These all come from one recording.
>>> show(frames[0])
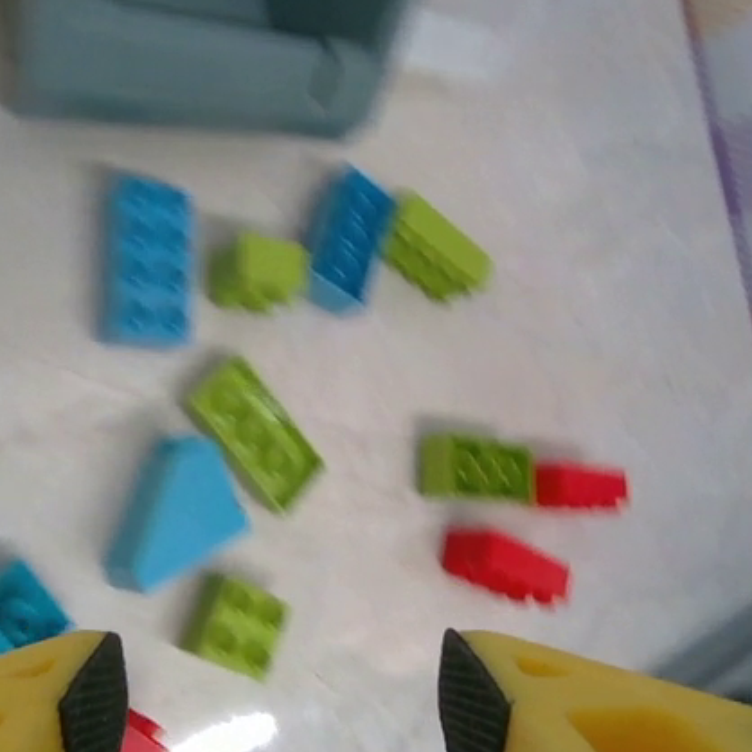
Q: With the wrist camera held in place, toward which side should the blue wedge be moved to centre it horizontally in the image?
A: Right.
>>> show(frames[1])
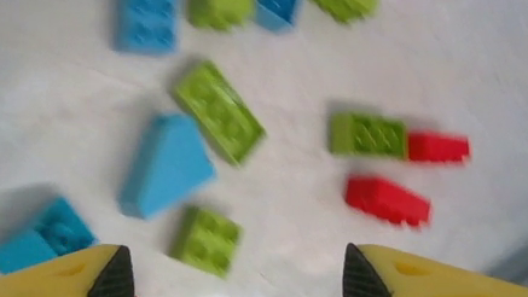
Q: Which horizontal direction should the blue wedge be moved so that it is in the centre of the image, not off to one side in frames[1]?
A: Right.
